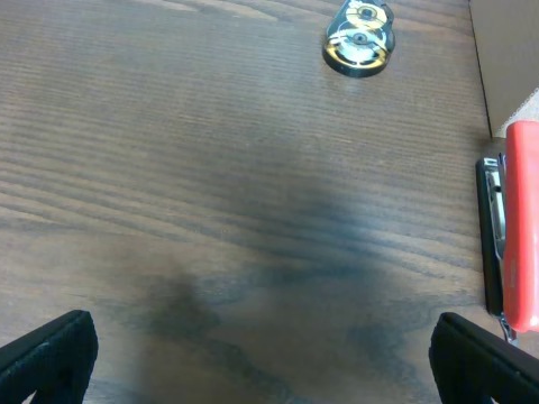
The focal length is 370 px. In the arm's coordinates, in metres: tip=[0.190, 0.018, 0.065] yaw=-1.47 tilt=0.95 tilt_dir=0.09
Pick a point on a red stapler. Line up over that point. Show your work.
Red stapler: at (521, 185)
Going straight down, the gripper lands at: (254, 358)
Offset right in the picture ≈ 0.121 m
Offset up in the picture ≈ 0.070 m
Picture right, in the arm's axes = (cos(yaw), sin(yaw)) = (cos(-1.47), sin(-1.47)) = (0.101, -0.995)
Picture up, in the arm's axes = (-sin(yaw), cos(yaw)) = (0.995, 0.101)
Move = offset right × picture right + offset up × picture up = 0.121 × (0.101, -0.995) + 0.070 × (0.995, 0.101) = (0.082, -0.113) m
New position = tip + move = (0.190, 0.018) + (0.082, -0.113) = (0.272, -0.095) m
Distance to move = √(0.082² + (-0.113)²) = 0.140 m
Lined up before moving (within 0.02 m)? 0.140 ≥ 0.02, so no
